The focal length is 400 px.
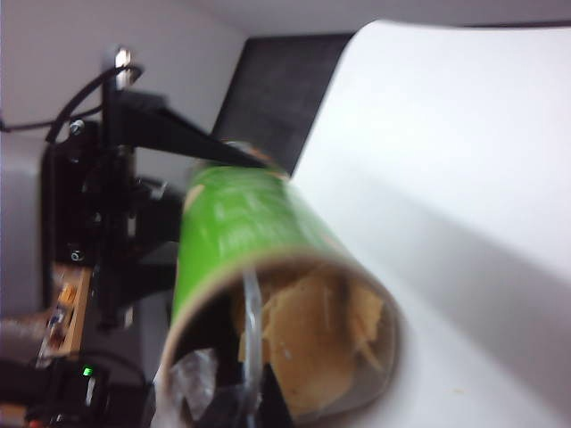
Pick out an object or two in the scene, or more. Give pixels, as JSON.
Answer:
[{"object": "transparent container", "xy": [252, 334]}]

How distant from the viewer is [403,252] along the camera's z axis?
362 millimetres

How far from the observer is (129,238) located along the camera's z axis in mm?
258

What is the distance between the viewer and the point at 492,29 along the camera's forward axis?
347 millimetres

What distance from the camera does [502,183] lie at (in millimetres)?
298

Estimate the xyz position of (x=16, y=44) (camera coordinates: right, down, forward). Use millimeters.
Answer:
(-1455, -896, 2149)

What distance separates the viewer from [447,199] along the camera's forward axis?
13.26 inches

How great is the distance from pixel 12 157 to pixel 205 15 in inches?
111.66

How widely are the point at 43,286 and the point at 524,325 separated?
0.27m

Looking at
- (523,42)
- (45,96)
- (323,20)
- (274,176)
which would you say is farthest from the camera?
(45,96)

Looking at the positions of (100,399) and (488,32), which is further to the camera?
(100,399)

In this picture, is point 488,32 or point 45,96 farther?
point 45,96

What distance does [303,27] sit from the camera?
2.08m

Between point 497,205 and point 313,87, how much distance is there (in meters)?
1.81

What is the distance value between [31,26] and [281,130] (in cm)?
144.5

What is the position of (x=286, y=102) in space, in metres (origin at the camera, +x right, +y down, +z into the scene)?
(-0.021, -0.602, 2.224)

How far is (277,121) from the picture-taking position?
2274 millimetres

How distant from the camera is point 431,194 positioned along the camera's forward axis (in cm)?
35.4
